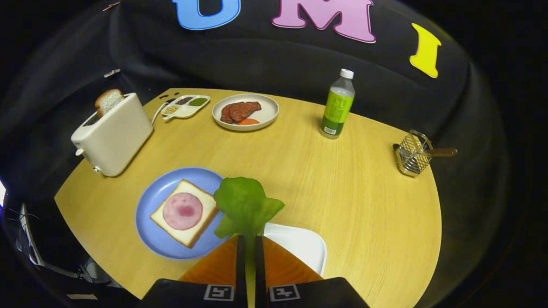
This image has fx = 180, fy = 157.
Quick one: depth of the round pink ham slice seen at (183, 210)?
About 24.4 centimeters.
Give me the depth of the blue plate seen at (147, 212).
About 24.3 centimeters.
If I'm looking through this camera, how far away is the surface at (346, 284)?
About 5.8 centimeters.
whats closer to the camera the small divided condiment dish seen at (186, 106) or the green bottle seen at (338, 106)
The green bottle.
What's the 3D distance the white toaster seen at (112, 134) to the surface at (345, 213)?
About 53.2 centimeters.
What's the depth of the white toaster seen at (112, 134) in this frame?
About 27.4 centimeters.
